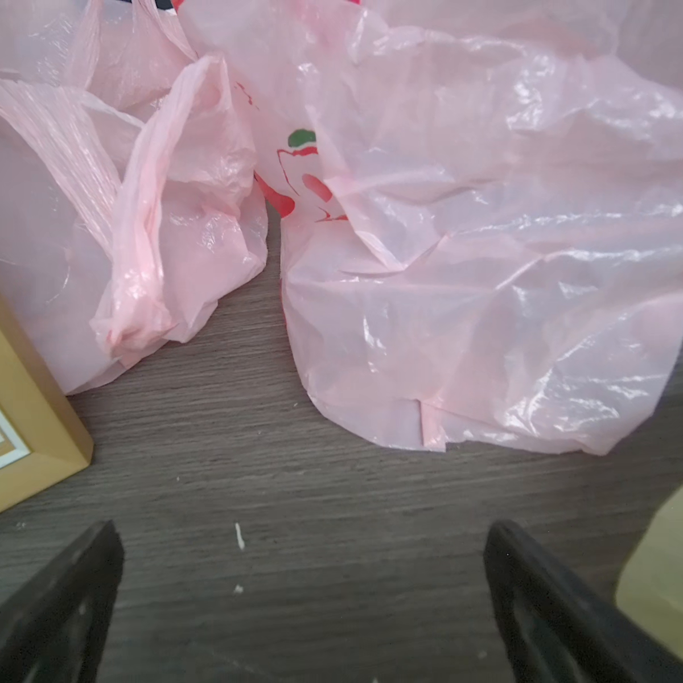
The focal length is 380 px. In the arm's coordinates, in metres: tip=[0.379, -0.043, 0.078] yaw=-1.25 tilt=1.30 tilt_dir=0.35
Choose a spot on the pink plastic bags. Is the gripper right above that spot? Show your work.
Pink plastic bags: at (509, 266)
Going straight down, the gripper lands at: (310, 617)
Offset right in the picture: about 0.079 m
Offset up in the picture: about 0.079 m
Picture right, in the arm's axes = (cos(yaw), sin(yaw)) = (cos(-1.25), sin(-1.25)) = (0.315, -0.949)
Picture up, in the arm's axes = (-sin(yaw), cos(yaw)) = (0.949, 0.315)
Move = offset right * picture right + offset up * picture up = 0.079 * (0.315, -0.949) + 0.079 * (0.949, 0.315) = (0.100, -0.050) m
New position = tip + move = (0.379, -0.043) + (0.100, -0.050) = (0.479, -0.093) m
Distance to move = sqrt(0.100^2 + (-0.050)^2) = 0.112 m
Lined up (within 0.02 m)? 0.112 >= 0.02, so no
